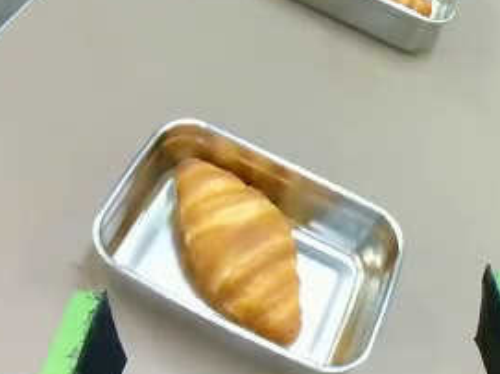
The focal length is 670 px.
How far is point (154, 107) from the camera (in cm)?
52.8
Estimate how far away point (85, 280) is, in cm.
42.2
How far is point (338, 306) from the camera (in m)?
0.46
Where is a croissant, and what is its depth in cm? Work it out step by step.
Pixel: (237, 238)
Edges: (186, 265), (292, 238)
Span in the image = √((292 − 186)² + (265 − 238)²) = 109 px
Real span ≈ 7.2 cm
Depth = focal length × real span / span in the image = 670 × 7.2 / 109 = 44.3 cm
